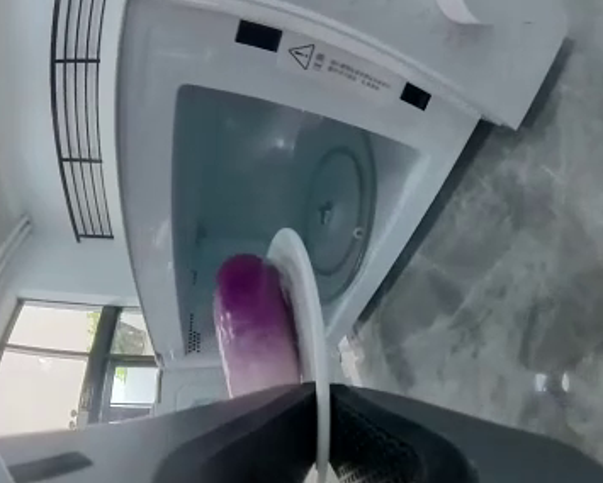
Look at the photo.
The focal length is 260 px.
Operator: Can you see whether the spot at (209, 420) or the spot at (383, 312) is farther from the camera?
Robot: the spot at (383, 312)
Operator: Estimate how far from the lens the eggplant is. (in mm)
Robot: 123 mm
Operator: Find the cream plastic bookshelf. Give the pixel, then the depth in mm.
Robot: I can't answer that: there isn't a cream plastic bookshelf in the photo.
